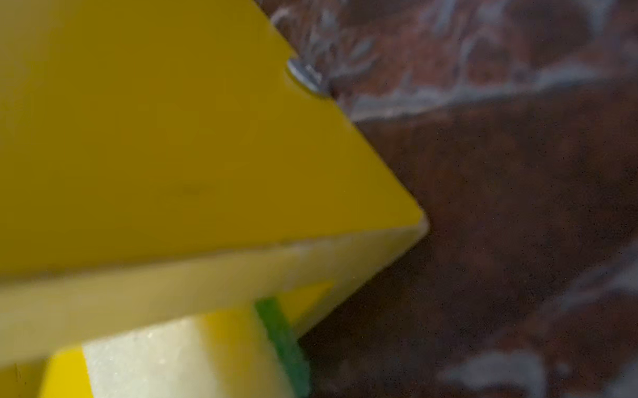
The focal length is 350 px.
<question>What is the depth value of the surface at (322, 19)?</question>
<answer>about 80 mm</answer>
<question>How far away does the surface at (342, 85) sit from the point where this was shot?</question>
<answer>about 76 mm</answer>
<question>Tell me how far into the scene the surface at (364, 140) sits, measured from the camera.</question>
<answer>about 72 mm</answer>
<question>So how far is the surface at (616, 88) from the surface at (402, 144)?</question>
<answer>about 27 mm</answer>
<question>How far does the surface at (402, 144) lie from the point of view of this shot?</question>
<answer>about 69 mm</answer>
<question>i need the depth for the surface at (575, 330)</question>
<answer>about 55 mm</answer>
